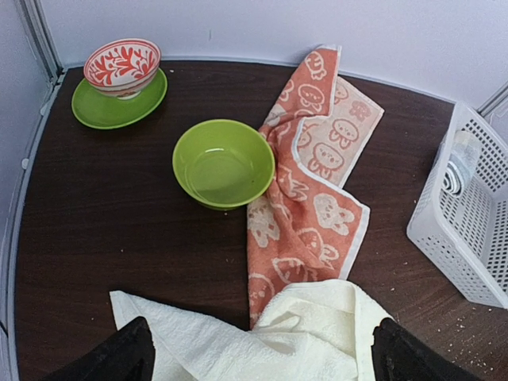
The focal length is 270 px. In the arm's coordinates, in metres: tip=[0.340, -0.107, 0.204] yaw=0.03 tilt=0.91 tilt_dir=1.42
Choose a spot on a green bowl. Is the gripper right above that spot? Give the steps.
Green bowl: at (223, 159)
Spot straight below the gripper: (225, 328)
Gap right in the picture: about -0.012 m
Gap up in the picture: about 0.198 m
Picture right, in the arm's axes = (cos(yaw), sin(yaw)) = (cos(0.03), sin(0.03)) = (1.000, 0.030)
Picture up, in the arm's axes = (-sin(yaw), cos(yaw)) = (-0.030, 1.000)
Move = gap right * picture right + gap up * picture up = -0.012 * (1.000, 0.030) + 0.198 * (-0.030, 1.000) = (-0.018, 0.198) m
Target = tip + move = (0.340, -0.107) + (-0.018, 0.198) = (0.322, 0.091) m
Distance to move = sqrt((-0.018)^2 + 0.198^2) = 0.199 m
Lined up (within 0.02 m)? 0.199 >= 0.02, so no
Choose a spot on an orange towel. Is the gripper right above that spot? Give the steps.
Orange towel: at (307, 225)
Spot straight below the gripper: (225, 328)
Gap right in the picture: about 0.095 m
Gap up in the picture: about 0.119 m
Picture right, in the arm's axes = (cos(yaw), sin(yaw)) = (cos(0.03), sin(0.03)) = (1.000, 0.030)
Picture up, in the arm's axes = (-sin(yaw), cos(yaw)) = (-0.030, 1.000)
Move = gap right * picture right + gap up * picture up = 0.095 * (1.000, 0.030) + 0.119 * (-0.030, 1.000) = (0.091, 0.122) m
Target = tip + move = (0.340, -0.107) + (0.091, 0.122) = (0.431, 0.015) m
Distance to move = sqrt(0.091^2 + 0.122^2) = 0.152 m
Lined up (within 0.02 m)? 0.152 >= 0.02, so no
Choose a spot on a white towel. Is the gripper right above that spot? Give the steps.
White towel: at (313, 332)
Spot straight below the gripper: (225, 328)
Gap right in the picture: about 0.098 m
Gap up in the picture: about -0.007 m
Picture right, in the arm's axes = (cos(yaw), sin(yaw)) = (cos(0.03), sin(0.03)) = (1.000, 0.030)
Picture up, in the arm's axes = (-sin(yaw), cos(yaw)) = (-0.030, 1.000)
Move = gap right * picture right + gap up * picture up = 0.098 * (1.000, 0.030) + (-0.007) * (-0.030, 1.000) = (0.098, -0.004) m
Target = tip + move = (0.340, -0.107) + (0.098, -0.004) = (0.438, -0.111) m
Distance to move = sqrt(0.098^2 + (-0.004)^2) = 0.098 m
Lined up (within 0.02 m)? 0.098 >= 0.02, so no
